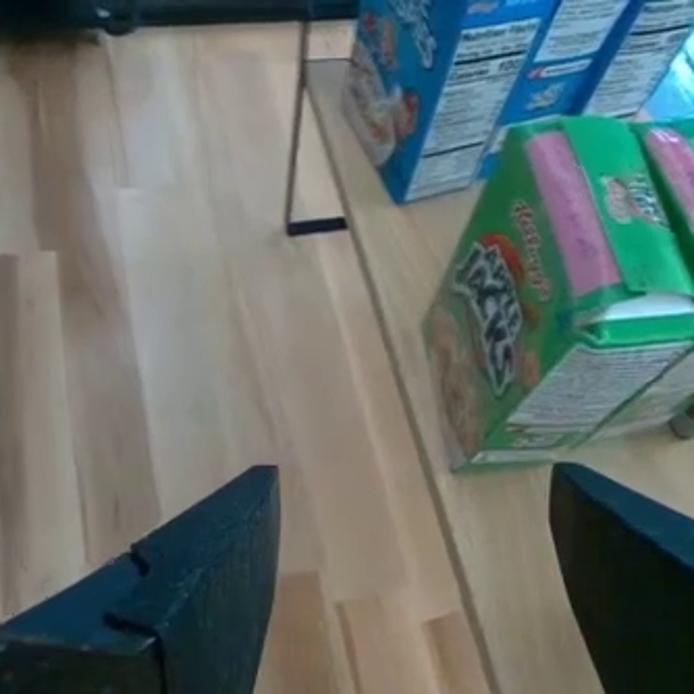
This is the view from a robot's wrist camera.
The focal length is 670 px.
Which side of the frame should the blue cereal box at column 576, row 32 be slid toward to align with the gripper? left
Is the Euclidean distance from the gripper fingertips to the green cereal box at column 566, row 314 at most 2 inches? True or false? false
Compared with the green cereal box at column 566, row 314, is the blue cereal box at column 576, row 32 closer to the camera or farther from it? farther
To get to the green cereal box at column 566, row 314, what vertical direction in the photo does the blue cereal box at column 576, row 32 need to move in? down
